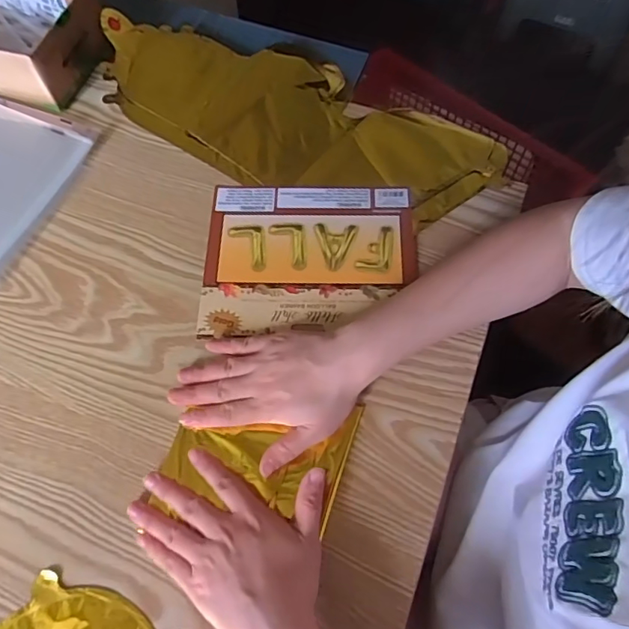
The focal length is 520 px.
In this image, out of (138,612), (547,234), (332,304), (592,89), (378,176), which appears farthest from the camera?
(592,89)

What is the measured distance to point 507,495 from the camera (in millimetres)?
433

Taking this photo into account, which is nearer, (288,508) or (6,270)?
(288,508)

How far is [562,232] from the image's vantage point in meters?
0.409

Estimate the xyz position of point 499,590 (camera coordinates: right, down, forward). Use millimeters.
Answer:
(154, 230, 434)

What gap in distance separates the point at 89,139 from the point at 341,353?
360 millimetres

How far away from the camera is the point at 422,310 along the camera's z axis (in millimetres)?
408

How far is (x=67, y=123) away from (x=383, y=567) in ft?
1.717

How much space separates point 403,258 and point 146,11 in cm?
44.7

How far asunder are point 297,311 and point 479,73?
184.4 cm

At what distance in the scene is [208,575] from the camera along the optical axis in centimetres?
35.3

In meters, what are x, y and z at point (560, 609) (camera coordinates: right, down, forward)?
(0.137, 0.165, 0.291)

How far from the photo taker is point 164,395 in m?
0.435

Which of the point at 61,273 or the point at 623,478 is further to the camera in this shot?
the point at 61,273

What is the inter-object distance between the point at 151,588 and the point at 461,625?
10.11 inches

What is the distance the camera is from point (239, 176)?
0.530m

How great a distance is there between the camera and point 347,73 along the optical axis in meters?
0.636

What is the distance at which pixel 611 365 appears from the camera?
0.367m

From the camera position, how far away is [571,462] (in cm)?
33.4

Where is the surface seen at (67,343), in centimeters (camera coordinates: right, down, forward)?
(-21.5, 2.5, 45.4)

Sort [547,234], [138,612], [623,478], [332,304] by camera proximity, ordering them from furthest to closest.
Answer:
[332,304]
[547,234]
[138,612]
[623,478]

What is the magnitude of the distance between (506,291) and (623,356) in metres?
0.094
